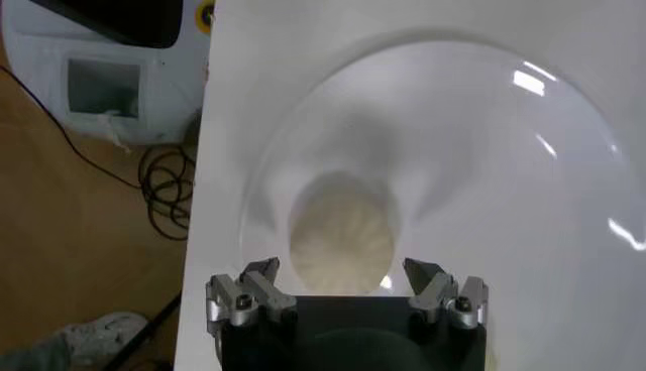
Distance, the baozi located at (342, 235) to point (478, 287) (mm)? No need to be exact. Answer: About 101 mm apart.
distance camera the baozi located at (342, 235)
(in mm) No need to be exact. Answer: It's about 242 mm away.
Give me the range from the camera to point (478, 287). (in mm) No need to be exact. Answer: Roughly 167 mm.
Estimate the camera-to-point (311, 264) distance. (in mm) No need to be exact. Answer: Around 247 mm.
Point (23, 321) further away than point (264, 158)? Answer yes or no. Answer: Yes.
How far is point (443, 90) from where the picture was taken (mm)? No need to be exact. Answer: About 267 mm from the camera.
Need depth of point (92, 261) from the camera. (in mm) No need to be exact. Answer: Maybe 1048 mm.
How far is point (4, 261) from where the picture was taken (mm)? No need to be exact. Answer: Estimated at 1044 mm.
